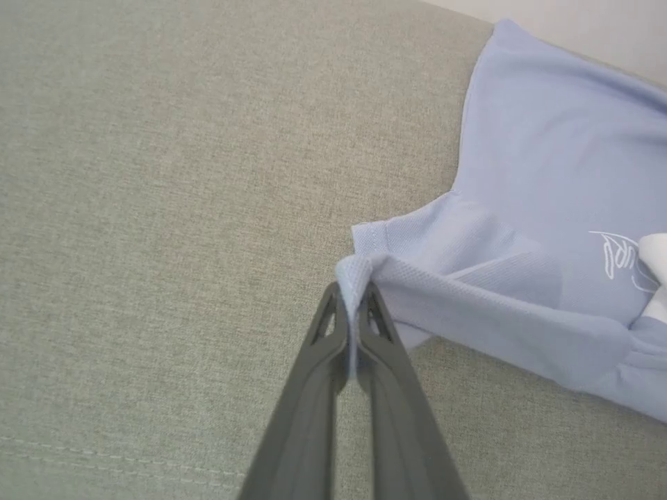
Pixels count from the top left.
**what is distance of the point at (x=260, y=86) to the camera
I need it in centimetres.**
24

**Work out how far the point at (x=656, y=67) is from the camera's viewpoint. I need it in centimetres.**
50

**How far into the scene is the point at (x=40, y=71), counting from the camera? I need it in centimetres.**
23

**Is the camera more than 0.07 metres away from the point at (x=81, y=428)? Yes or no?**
Yes

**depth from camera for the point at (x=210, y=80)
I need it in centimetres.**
24

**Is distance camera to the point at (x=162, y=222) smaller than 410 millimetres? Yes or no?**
Yes

